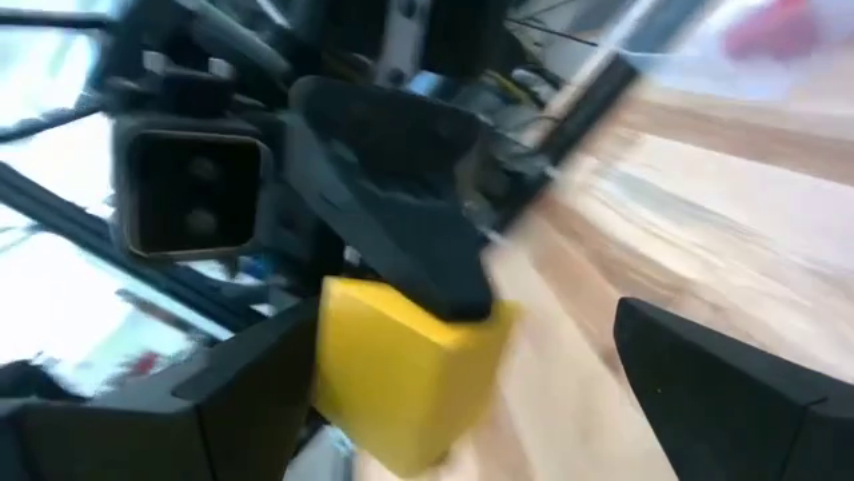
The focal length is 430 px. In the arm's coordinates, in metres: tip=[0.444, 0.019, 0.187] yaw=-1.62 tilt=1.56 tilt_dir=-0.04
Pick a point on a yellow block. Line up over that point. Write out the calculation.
Yellow block: pixel (407, 365)
Where the gripper would land: (473, 316)
Offset right in the image ≈ -0.001 m
Offset up in the image ≈ -0.032 m
Image right, in the arm's axes = (cos(yaw), sin(yaw)) = (cos(-1.62), sin(-1.62)) = (-0.049, -0.999)
Image up, in the arm's axes = (-sin(yaw), cos(yaw)) = (0.999, -0.049)
Move = offset right × image right + offset up × image up = -0.001 × (-0.049, -0.999) + (-0.032) × (0.999, -0.049) = (-0.032, 0.003) m
Target = tip + move = (0.444, 0.019) + (-0.032, 0.003) = (0.412, 0.022) m
Length of the move = √((-0.032)² + 0.003²) = 0.032 m
Lined up to begin with (within 0.02 m)? 0.032 ≥ 0.02, so no
